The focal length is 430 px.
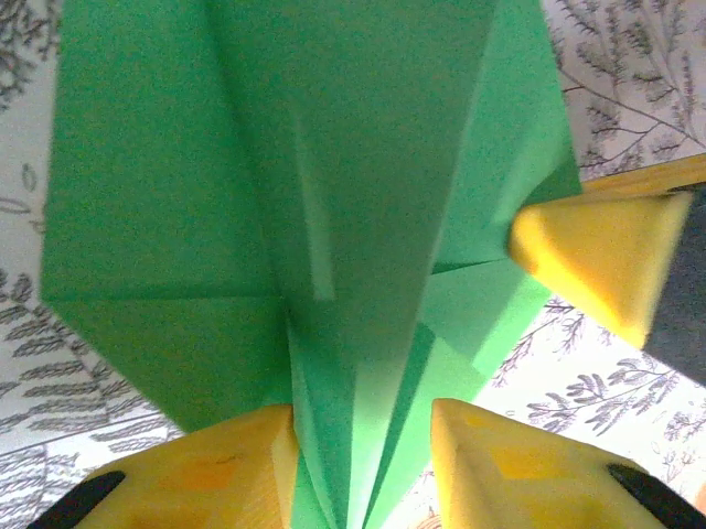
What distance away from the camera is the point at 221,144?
0.317ft

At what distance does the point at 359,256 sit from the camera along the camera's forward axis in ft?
0.30

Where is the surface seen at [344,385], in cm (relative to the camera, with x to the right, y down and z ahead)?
(-0.3, 2.8, 10.1)

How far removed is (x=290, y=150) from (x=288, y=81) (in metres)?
0.01

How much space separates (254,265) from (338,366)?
0.03 metres

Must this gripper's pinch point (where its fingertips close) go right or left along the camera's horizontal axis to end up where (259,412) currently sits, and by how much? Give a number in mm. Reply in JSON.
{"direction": "left", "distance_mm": 21}

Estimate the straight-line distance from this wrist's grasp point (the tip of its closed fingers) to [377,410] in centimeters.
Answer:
0.9

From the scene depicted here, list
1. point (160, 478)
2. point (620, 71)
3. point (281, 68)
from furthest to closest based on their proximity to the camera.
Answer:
point (620, 71), point (281, 68), point (160, 478)

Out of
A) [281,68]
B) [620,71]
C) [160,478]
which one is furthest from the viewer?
[620,71]

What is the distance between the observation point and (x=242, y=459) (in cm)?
6.8

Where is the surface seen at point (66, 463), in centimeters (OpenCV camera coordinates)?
(-6.8, 4.6, 9.9)

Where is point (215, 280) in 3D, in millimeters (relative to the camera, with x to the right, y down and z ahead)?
(-33, 4, 101)

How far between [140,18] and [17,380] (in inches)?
3.16

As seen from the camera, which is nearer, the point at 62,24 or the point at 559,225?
the point at 62,24

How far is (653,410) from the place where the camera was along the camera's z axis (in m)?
0.21

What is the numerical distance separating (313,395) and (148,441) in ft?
0.14

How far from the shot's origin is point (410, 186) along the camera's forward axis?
88 mm

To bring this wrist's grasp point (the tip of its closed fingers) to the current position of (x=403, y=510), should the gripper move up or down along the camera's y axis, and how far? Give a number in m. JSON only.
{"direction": "down", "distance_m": 0.052}

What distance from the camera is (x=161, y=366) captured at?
9.9cm

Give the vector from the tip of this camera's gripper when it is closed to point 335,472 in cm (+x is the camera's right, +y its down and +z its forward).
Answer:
(-0.7, 1.8, 1.5)

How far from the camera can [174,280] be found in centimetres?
9.7

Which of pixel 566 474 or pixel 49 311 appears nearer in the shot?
pixel 566 474

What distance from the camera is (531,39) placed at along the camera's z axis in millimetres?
103

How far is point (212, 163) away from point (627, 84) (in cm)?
14.9

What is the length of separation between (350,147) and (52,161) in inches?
2.36

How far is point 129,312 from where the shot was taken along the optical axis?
0.10 m

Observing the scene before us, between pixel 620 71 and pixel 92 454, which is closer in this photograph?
pixel 92 454
